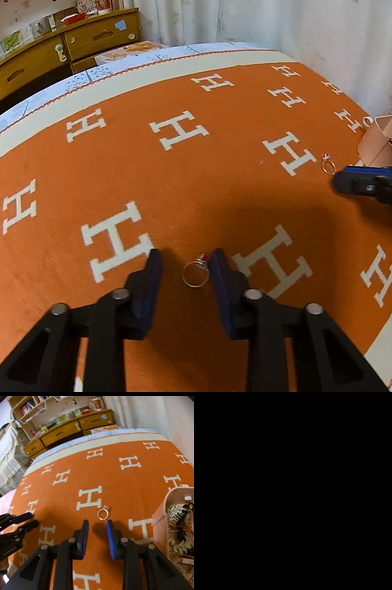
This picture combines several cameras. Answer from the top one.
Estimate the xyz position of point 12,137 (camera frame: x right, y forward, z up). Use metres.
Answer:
(-0.255, 0.193, 0.087)

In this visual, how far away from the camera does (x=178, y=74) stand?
26.3cm

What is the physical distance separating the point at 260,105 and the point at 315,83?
0.628 ft

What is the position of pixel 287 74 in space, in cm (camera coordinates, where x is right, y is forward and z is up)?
(16.5, 29.4, 21.5)

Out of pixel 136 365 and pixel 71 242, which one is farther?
pixel 71 242

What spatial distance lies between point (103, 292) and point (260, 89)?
0.29m

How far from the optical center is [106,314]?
2.36 inches

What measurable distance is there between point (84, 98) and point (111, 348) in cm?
28.8

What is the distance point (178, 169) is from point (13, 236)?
160 millimetres

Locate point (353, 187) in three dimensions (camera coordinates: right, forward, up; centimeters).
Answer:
(13.2, 13.5, 0.9)

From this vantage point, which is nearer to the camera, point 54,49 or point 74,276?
point 74,276

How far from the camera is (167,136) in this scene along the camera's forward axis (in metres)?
0.18

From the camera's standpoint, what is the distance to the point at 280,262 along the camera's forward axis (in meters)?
0.13

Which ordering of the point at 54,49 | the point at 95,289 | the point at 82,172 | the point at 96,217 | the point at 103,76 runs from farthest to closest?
the point at 54,49
the point at 103,76
the point at 82,172
the point at 96,217
the point at 95,289

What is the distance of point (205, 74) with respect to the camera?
0.870 ft

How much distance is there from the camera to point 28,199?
143mm

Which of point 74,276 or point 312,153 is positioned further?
point 312,153

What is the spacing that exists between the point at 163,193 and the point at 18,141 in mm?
225

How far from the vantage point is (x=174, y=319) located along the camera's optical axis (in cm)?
10.6

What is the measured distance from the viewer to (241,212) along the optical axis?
0.15 meters

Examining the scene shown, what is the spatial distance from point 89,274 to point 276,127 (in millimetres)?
218

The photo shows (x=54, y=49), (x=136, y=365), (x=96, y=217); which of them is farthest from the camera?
(x=54, y=49)

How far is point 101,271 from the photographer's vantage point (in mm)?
118
